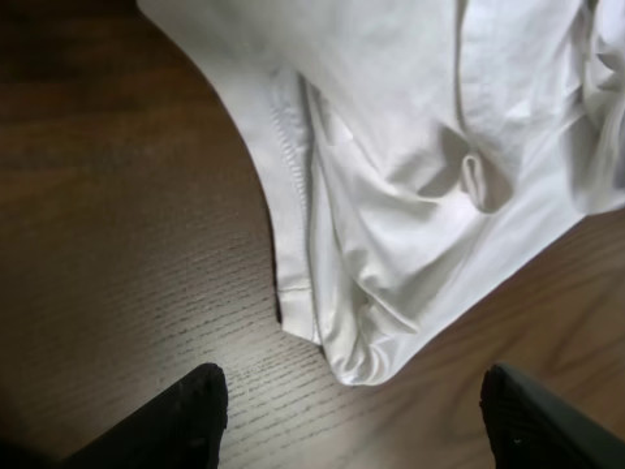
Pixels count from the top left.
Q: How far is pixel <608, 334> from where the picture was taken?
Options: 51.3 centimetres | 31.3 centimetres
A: 31.3 centimetres
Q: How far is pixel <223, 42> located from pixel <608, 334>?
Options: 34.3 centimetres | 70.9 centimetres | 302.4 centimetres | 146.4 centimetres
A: 34.3 centimetres
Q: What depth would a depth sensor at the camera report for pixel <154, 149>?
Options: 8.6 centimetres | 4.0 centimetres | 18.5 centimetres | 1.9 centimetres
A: 18.5 centimetres
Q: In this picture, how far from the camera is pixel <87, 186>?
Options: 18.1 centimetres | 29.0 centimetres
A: 18.1 centimetres
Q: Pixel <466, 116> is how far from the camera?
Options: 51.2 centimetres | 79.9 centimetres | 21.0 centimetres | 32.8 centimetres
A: 21.0 centimetres
